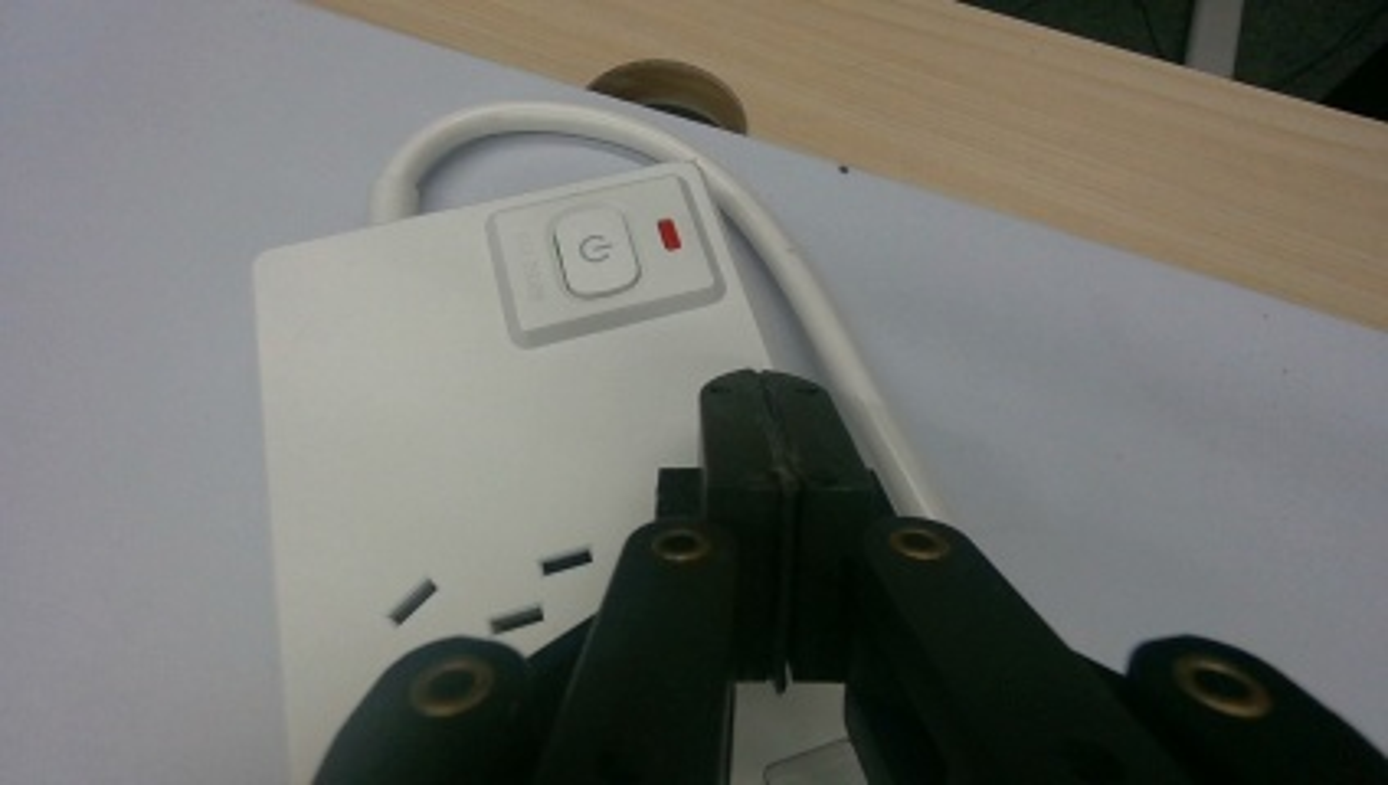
How much is the width of the power button, in cm? It's about 1.3 centimeters across.
How much is the distance from the power button near x=594, y=250 to the red indicator near x=666, y=227, in cm? Close to 1.4 centimeters.
